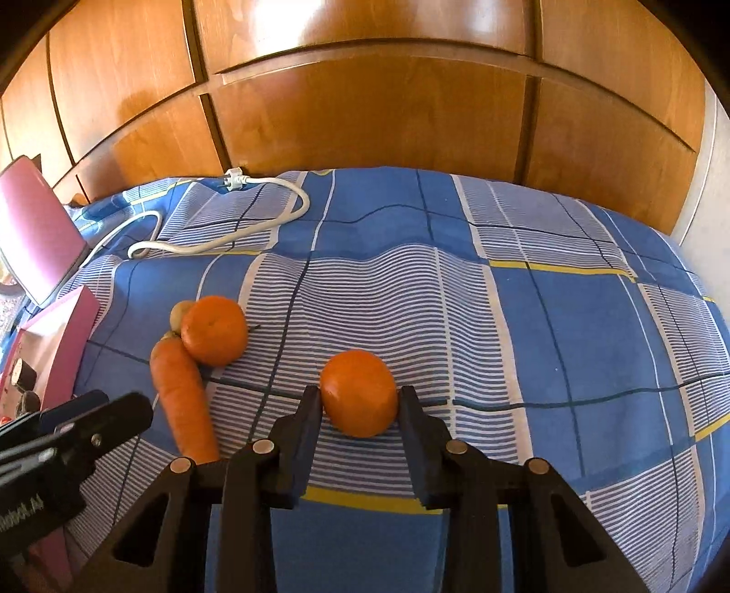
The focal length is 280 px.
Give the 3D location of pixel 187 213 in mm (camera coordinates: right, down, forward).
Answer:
(-204, -125, 272)

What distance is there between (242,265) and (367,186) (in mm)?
146

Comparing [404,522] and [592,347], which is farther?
[592,347]

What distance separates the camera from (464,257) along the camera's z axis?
18.5 centimetres

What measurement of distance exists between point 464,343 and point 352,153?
26.8 cm

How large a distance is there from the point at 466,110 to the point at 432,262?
21.6cm

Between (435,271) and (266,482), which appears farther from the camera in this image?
(435,271)

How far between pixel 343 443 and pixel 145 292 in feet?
0.676

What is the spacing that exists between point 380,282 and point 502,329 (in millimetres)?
80

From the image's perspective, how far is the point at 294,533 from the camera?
91 mm

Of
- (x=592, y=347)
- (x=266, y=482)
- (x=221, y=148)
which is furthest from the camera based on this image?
(x=221, y=148)

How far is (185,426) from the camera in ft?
0.359

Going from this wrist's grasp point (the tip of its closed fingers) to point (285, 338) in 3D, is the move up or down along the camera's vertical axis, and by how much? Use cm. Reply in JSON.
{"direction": "up", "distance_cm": 2.5}

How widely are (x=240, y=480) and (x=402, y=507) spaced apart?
7.1cm

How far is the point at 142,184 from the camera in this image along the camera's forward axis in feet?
1.063

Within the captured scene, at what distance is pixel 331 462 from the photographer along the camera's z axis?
0.112m

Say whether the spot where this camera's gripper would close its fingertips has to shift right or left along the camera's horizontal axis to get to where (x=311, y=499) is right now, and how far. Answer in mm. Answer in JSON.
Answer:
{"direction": "left", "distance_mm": 21}

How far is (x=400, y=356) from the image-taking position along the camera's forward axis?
14.1 centimetres

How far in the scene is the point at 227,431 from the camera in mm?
125

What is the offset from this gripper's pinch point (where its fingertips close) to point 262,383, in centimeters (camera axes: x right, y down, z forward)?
(-5.3, -0.1, 1.4)

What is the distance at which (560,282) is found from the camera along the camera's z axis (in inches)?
6.59

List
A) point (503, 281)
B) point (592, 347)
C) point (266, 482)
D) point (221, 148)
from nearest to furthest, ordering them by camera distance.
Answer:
point (266, 482) → point (592, 347) → point (503, 281) → point (221, 148)

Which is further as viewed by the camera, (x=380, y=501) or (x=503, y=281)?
(x=503, y=281)

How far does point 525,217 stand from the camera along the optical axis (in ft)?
0.720

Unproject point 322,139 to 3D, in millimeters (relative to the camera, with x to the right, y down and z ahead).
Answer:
(-42, -213, 284)

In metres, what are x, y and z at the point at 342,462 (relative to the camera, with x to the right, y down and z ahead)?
(-0.007, 0.063, 0.112)

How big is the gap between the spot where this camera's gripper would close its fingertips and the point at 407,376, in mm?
25
